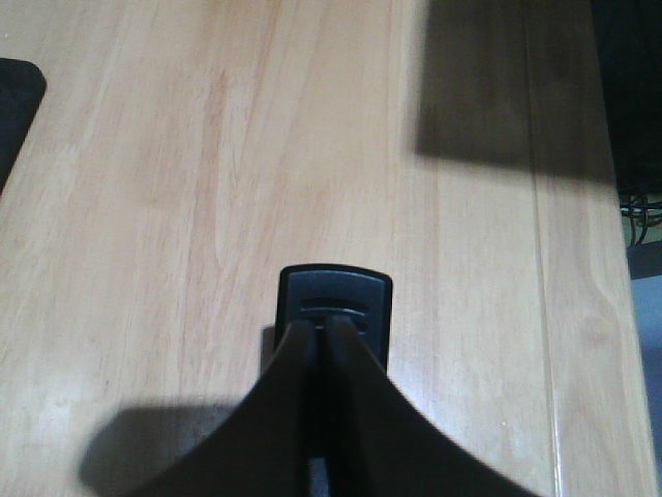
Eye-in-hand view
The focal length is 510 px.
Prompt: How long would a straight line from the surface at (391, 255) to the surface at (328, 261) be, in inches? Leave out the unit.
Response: 1.1

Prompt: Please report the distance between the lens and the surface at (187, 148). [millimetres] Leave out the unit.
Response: 252

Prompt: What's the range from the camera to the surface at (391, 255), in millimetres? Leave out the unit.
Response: 233

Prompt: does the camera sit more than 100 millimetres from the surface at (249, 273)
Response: yes

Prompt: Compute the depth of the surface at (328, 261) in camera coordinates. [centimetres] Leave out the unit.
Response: 23.1

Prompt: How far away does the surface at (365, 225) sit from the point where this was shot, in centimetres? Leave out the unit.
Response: 23.8

